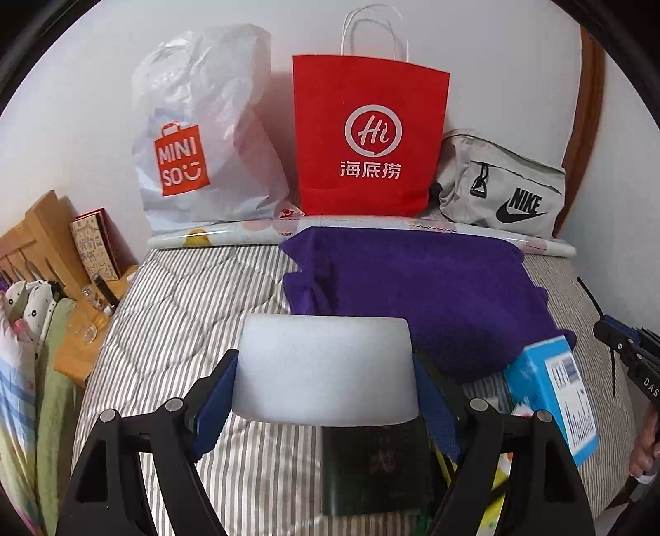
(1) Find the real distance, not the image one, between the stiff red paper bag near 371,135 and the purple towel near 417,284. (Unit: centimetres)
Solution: 22.4 centimetres
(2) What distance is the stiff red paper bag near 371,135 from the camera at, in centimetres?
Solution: 31.9 centimetres
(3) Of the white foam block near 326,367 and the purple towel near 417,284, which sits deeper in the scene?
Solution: the purple towel
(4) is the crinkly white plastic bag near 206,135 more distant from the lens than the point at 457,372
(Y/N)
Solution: Y
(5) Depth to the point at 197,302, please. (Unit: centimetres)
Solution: 30.4 centimetres
